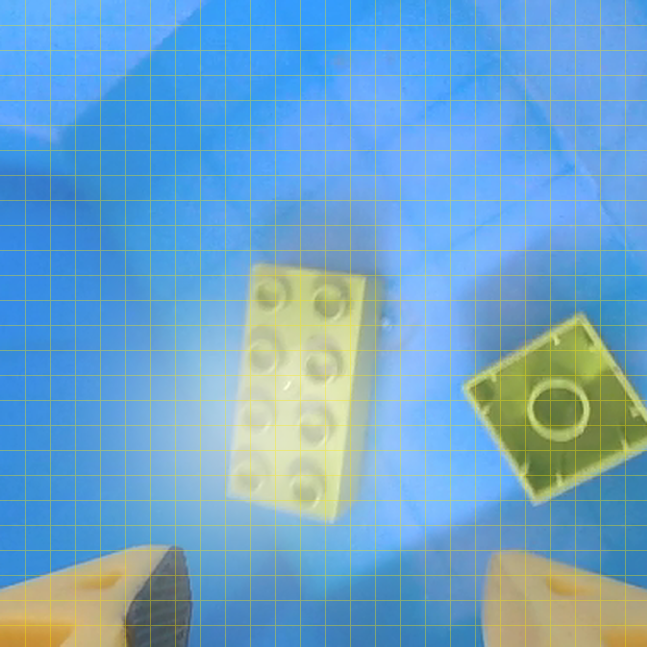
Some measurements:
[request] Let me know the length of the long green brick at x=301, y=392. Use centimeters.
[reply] Measured end to end, the long green brick at x=301, y=392 is approximately 6.6 cm.
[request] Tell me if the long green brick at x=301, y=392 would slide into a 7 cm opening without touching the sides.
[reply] Yes.
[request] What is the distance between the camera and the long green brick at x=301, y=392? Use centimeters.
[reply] The depth of the long green brick at x=301, y=392 is 18.2 cm.
